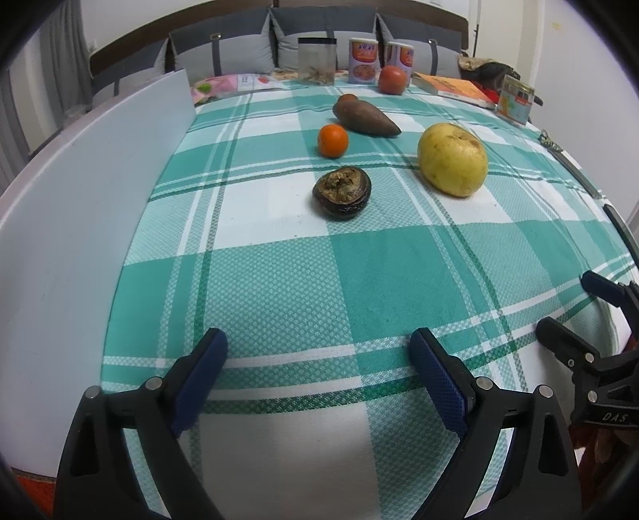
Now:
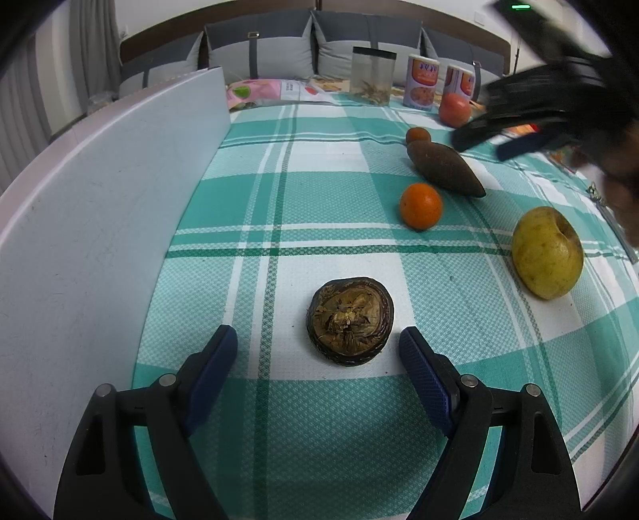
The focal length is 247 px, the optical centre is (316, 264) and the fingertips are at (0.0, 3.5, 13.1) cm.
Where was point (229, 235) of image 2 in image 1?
[194, 180]
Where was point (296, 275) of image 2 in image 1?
[237, 192]
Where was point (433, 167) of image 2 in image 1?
[351, 118]
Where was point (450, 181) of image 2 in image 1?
[367, 126]
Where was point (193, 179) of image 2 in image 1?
[166, 155]
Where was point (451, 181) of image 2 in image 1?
[368, 125]
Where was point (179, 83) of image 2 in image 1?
[149, 85]
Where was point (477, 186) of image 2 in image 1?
[392, 127]
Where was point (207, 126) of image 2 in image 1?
[175, 118]
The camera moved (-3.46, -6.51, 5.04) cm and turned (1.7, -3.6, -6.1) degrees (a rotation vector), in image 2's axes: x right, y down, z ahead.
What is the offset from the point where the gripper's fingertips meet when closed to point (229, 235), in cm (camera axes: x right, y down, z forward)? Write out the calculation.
Match in image 1: (194, 180)
Lens distortion: too large to triangulate
Estimated depth ~ 16.4 cm
Right of the camera ~ -6.0 cm
Down from the camera ~ -2.1 cm
Offset = (right, down, depth) - fingertips = (-6.0, -2.1, 16.4) - (0.0, 3.5, 13.1) = (-6.0, -5.6, 3.3) cm
Between the fingers? no
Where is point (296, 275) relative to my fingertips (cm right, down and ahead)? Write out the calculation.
Match in image 1: (237, 192)
Lens distortion: too large to triangulate
Estimated depth ~ 14.3 cm
Right of the camera = (x - centre x) * depth / focal length = (296 - 316) * 14.3 / 247 = -1.2 cm
Down from the camera = (y - centre y) * depth / focal length = (275 - 264) * 14.3 / 247 = 0.6 cm
Offset = (right, down, depth) - fingertips = (-1.2, 0.6, 14.3) - (0.0, 3.5, 13.1) = (-1.2, -2.9, 1.2) cm
Between the fingers? no
